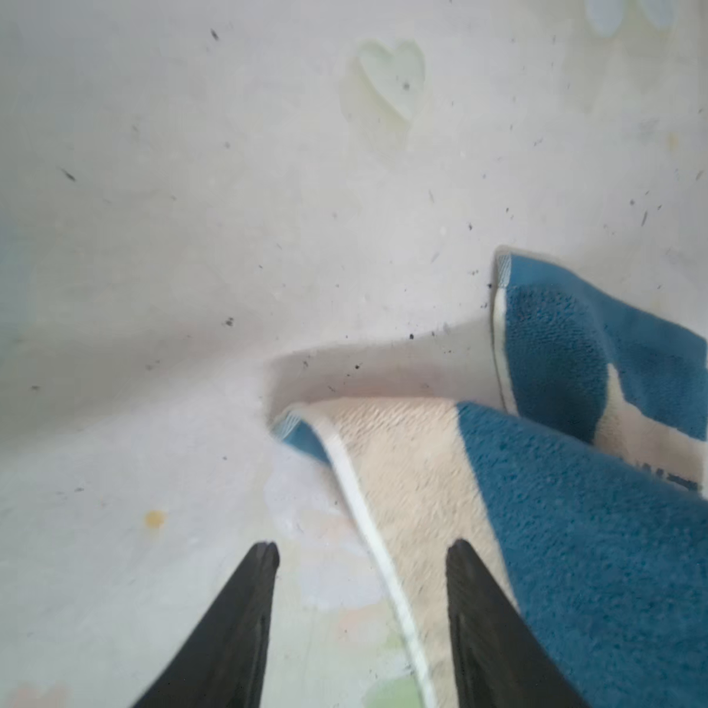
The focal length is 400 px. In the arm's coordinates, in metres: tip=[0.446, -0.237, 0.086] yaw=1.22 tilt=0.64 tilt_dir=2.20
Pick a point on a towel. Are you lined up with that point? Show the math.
Towel: at (673, 598)
Spot straight below the gripper: (290, 486)
Offset right in the picture ≈ 0.123 m
Offset up in the picture ≈ -0.033 m
Picture right, in the arm's axes = (cos(yaw), sin(yaw)) = (cos(1.22), sin(1.22)) = (0.344, 0.939)
Picture up, in the arm's axes = (-sin(yaw), cos(yaw)) = (-0.939, 0.344)
Move = offset right × picture right + offset up × picture up = 0.123 × (0.344, 0.939) + (-0.033) × (-0.939, 0.344) = (0.073, 0.104) m
Target = tip + move = (0.446, -0.237) + (0.073, 0.104) = (0.519, -0.133) m
Length of the move = √(0.073² + 0.104²) = 0.127 m
Lined up (within 0.02 m)? 0.127 ≥ 0.02, so no
